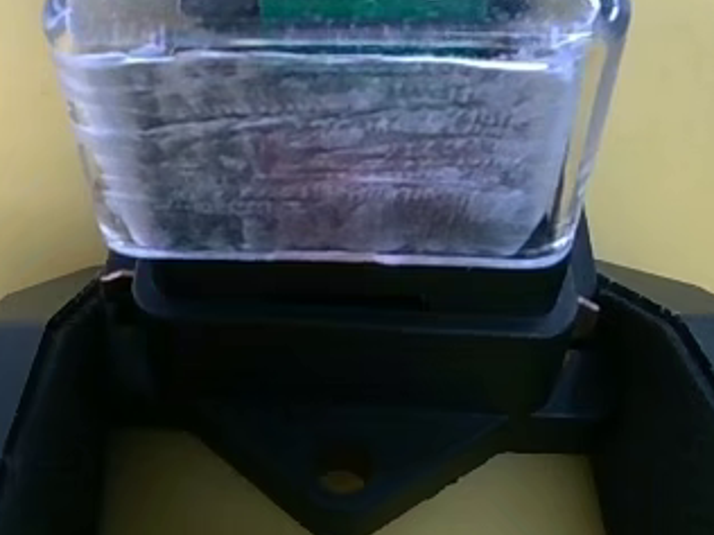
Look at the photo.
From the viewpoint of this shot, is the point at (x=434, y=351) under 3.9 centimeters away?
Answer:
Nope
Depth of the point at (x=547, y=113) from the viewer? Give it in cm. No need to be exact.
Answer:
7 centimeters
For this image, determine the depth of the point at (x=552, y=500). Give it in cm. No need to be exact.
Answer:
9 centimeters
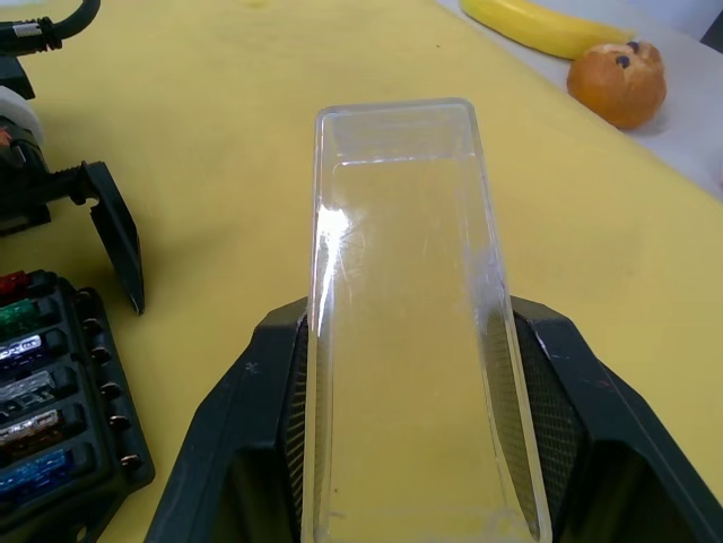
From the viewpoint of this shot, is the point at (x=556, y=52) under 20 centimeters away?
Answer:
Nope
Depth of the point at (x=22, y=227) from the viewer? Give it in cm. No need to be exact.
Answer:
21 centimeters
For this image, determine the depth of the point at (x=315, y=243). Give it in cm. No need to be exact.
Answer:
10 centimeters
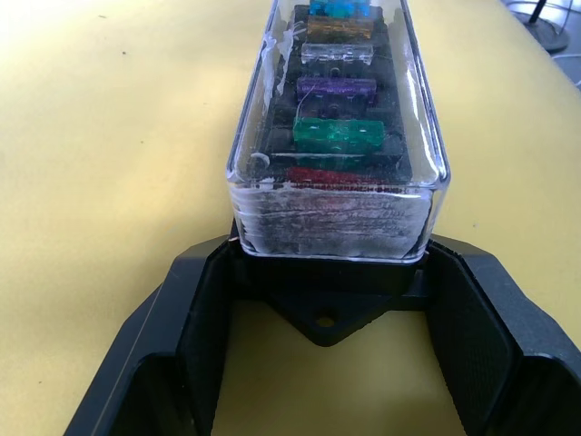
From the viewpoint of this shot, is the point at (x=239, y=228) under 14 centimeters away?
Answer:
Yep
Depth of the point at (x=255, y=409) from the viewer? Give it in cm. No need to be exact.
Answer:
8 centimeters
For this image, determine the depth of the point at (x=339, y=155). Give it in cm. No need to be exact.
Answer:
7 centimeters
